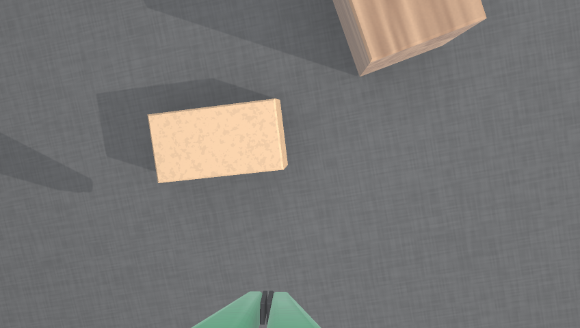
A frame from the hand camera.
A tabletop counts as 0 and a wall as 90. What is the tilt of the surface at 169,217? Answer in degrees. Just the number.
0
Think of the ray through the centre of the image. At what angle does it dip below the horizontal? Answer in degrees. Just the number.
81
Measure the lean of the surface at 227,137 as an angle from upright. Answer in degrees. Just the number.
90
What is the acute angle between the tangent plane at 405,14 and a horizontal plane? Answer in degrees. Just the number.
0
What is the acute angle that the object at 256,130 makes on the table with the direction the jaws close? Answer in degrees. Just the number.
7
